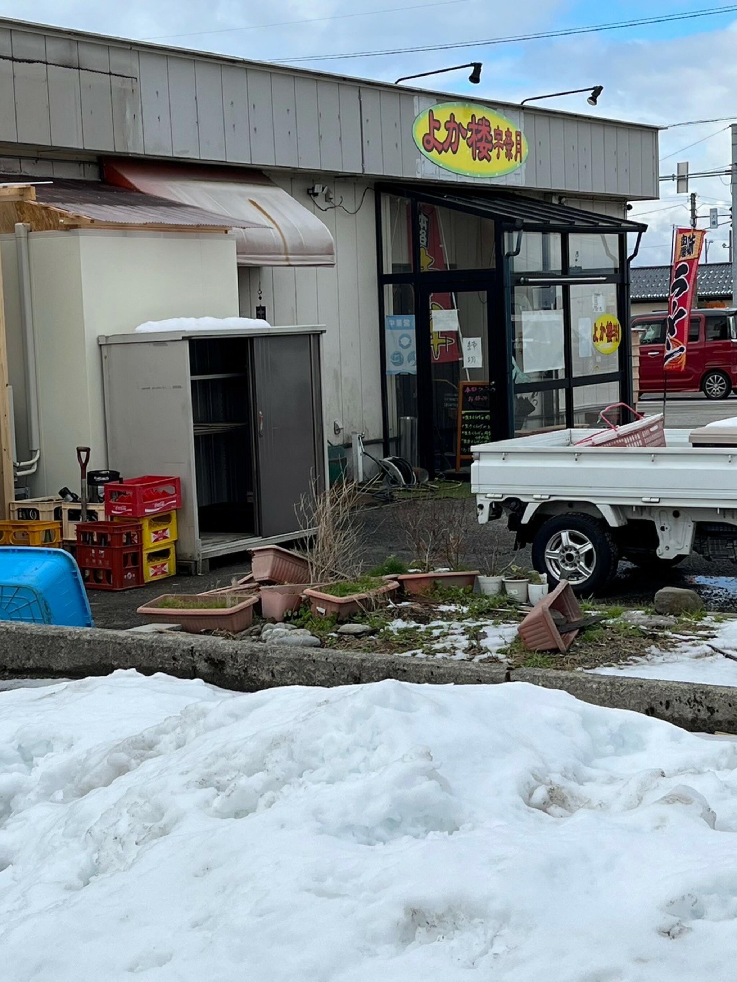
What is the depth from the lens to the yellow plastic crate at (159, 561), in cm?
1079.7
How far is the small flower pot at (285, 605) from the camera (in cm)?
859.4
